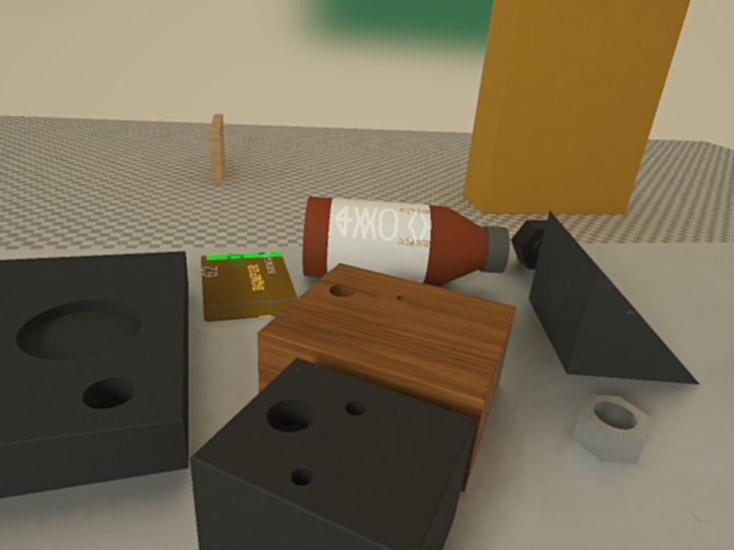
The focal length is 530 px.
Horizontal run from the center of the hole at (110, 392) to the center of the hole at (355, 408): 0.094 m
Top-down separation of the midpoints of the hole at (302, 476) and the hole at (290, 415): 0.024 m
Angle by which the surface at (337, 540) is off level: 90 deg
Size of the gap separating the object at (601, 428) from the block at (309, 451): 0.071 m
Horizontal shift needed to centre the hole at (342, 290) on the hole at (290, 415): 0.087 m
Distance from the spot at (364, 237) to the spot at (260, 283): 0.072 m
